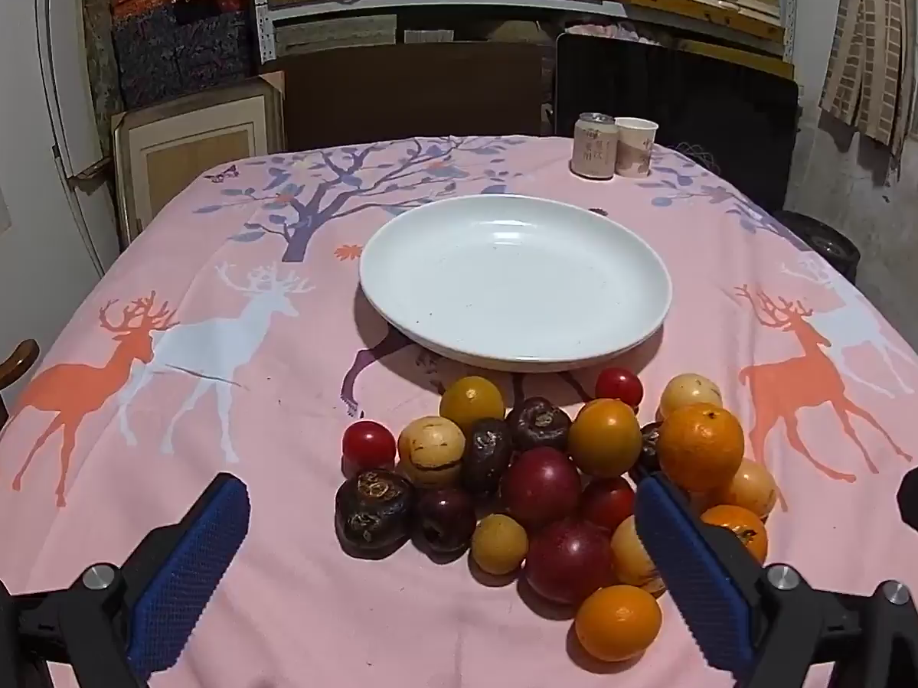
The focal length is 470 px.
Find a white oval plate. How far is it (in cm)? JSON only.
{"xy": [508, 283], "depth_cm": 40.0}
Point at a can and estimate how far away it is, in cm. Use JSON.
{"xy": [593, 159], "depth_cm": 61.2}
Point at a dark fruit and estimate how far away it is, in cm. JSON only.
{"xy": [372, 500], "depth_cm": 22.3}
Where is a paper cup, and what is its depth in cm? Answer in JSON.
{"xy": [636, 135], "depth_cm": 59.5}
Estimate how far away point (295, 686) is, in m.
0.16
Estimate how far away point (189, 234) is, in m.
0.50
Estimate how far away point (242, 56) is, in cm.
126.3
